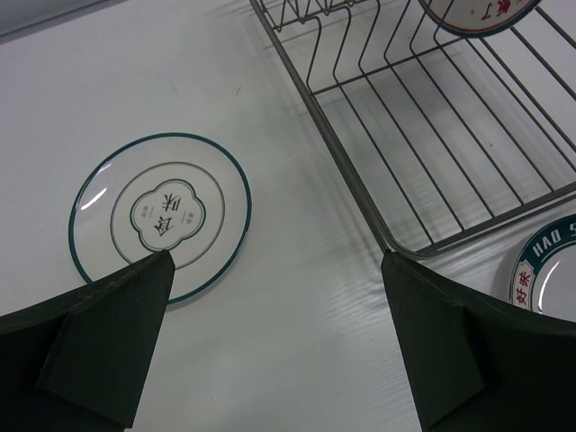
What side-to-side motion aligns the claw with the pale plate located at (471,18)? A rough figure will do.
right: 7 inches
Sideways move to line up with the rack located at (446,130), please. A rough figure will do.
right: 7 inches
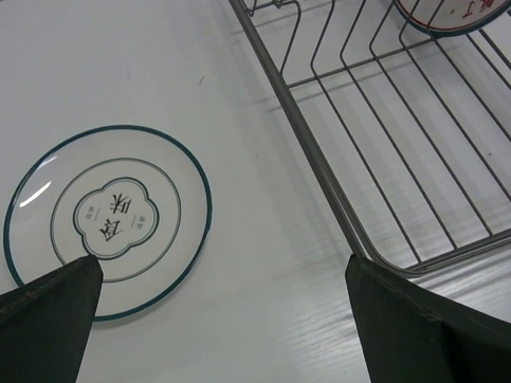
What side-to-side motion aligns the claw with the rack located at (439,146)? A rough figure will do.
right: 7 inches
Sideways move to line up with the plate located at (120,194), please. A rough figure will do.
left: 4 inches
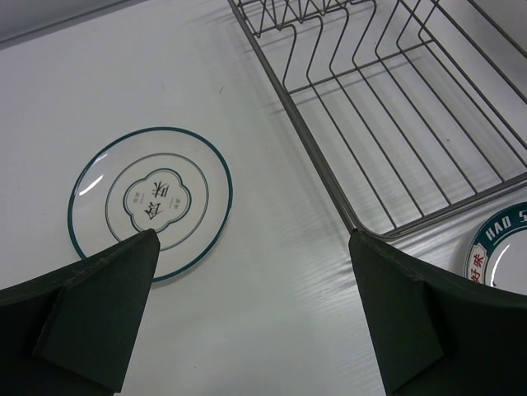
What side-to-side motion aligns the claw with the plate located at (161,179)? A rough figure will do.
left: 4 inches
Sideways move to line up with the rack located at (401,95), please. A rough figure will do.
right: 7 inches
